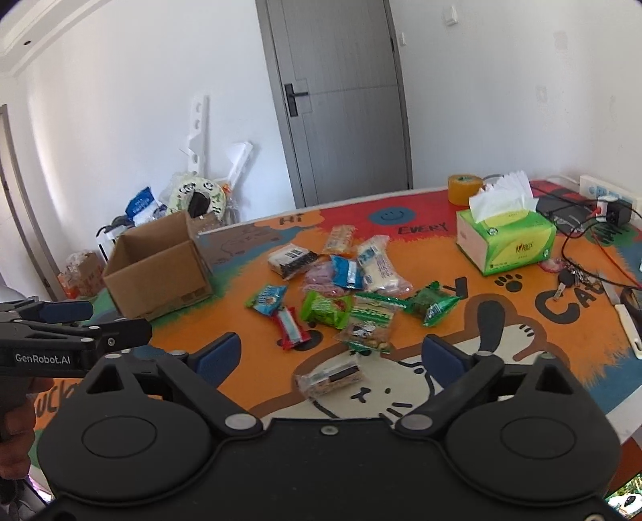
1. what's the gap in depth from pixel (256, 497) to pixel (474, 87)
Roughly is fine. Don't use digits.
Ninety-two centimetres
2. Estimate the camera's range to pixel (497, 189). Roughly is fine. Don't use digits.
Thirty-seven centimetres
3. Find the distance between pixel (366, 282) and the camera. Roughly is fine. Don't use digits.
Thirty-seven centimetres
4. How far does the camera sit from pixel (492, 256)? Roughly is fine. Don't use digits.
Thirty-five centimetres
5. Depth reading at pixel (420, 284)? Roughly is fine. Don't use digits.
Thirty-eight centimetres
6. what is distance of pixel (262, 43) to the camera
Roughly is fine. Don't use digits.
One hundred fifty-one centimetres
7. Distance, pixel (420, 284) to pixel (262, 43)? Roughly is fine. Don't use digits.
One hundred ninety-two centimetres
